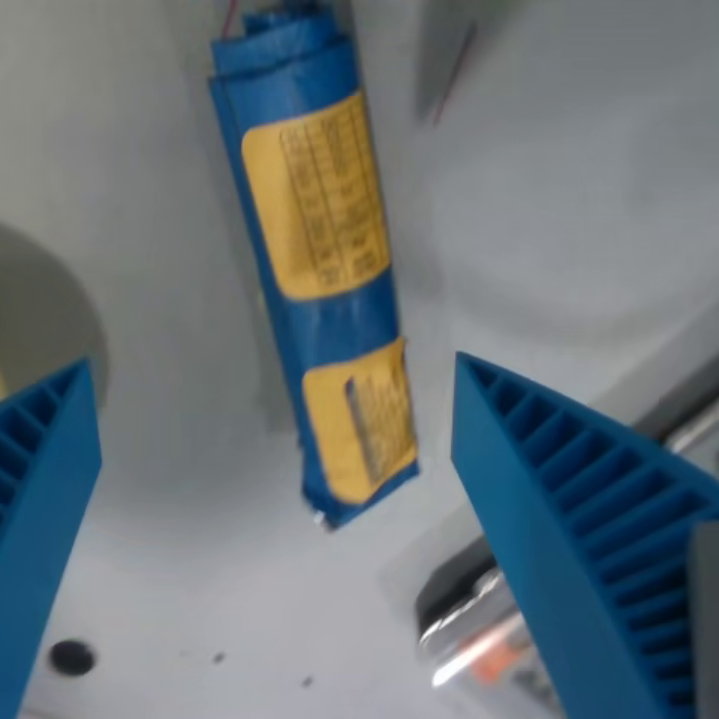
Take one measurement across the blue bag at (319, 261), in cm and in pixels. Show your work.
True size ≈ 3.8 cm
Edges: (259, 274), (388, 248)
Size in the image = √((388 - 259)² + (274 - 248)²) = 132 px
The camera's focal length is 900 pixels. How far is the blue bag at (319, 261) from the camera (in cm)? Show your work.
Depth = focal length · true size / size in the image = 900 · 3.8 / 132 = 25.9 cm
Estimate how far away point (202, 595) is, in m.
0.33
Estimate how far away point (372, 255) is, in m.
0.25
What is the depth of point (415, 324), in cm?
28.7
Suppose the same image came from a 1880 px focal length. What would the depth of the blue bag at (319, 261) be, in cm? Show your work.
Depth = focal length · true size / size in the image = 1880 · 3.8 / 132 = 54.1 cm
